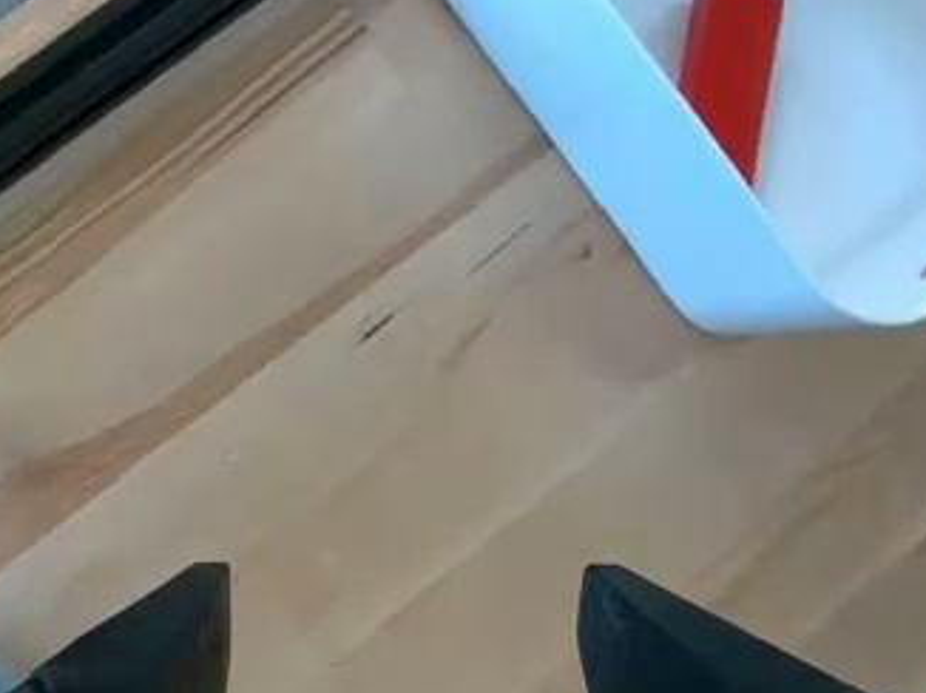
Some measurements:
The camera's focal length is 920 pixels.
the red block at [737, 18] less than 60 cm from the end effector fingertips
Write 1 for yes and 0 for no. 1
